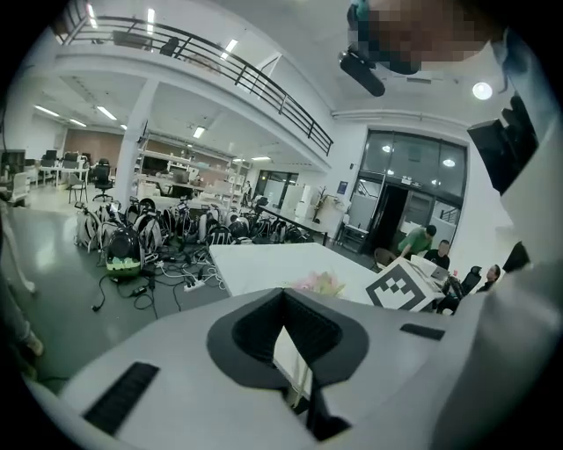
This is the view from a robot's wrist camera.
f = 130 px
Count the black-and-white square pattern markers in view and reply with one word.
One

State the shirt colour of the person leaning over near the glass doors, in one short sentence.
The person's shirt is green.

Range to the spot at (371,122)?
3.33m.

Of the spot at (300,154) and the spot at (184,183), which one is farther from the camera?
The spot at (300,154) is the farther one.

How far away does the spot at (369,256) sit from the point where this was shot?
Roughly 3.70m from the viewpoint.

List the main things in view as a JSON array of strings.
["backpacks", "cables", "white table", "flowers", "people", "office chair", "railing", "pillar", "glass doors", "ceiling lights"]

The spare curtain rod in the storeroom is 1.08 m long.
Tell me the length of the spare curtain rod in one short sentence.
The spare curtain rod is 1.08 m long.

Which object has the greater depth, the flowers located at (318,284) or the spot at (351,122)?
The farther one is the spot at (351,122).

